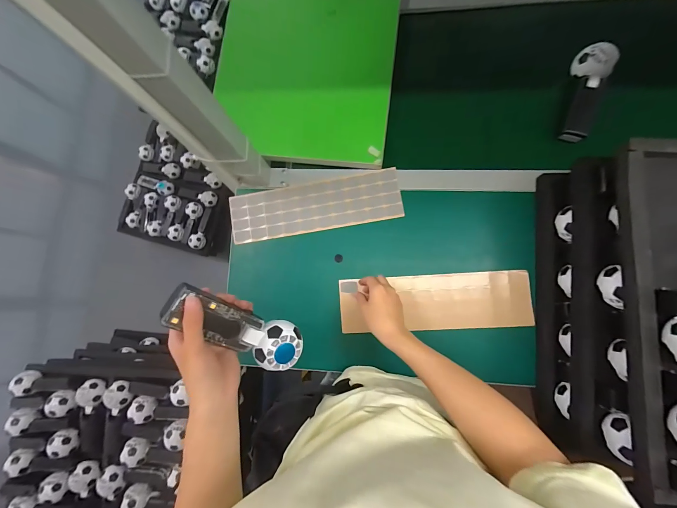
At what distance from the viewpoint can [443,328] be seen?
0.523 m

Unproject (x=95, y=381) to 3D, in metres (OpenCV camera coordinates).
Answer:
(-0.629, 0.329, 0.744)

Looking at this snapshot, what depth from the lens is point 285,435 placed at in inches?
17.97

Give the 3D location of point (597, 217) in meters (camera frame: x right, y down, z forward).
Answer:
(0.383, -0.053, 0.425)

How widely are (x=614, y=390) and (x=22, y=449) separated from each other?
4.118 ft

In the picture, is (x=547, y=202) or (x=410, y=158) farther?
(x=410, y=158)

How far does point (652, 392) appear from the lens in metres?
0.334

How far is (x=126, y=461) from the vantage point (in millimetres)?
685

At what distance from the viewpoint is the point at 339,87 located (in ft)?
2.341

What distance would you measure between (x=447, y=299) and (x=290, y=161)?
0.434 m

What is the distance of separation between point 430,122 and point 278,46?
15.68 inches

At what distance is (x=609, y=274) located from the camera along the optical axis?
0.398 metres

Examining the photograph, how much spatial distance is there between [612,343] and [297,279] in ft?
1.614

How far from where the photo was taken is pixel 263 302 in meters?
0.547

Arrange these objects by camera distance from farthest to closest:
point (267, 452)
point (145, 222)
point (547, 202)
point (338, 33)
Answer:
point (145, 222), point (338, 33), point (547, 202), point (267, 452)

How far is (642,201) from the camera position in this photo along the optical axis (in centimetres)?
35.3

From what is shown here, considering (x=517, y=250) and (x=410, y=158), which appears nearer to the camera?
(x=517, y=250)

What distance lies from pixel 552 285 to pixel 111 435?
105.2 cm

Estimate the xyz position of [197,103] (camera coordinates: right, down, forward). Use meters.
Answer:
(-0.161, -0.172, 0.328)

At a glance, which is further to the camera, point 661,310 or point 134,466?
point 134,466

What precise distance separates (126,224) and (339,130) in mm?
1020

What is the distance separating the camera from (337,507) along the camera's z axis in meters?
0.210

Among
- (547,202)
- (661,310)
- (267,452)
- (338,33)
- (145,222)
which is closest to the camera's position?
(661,310)
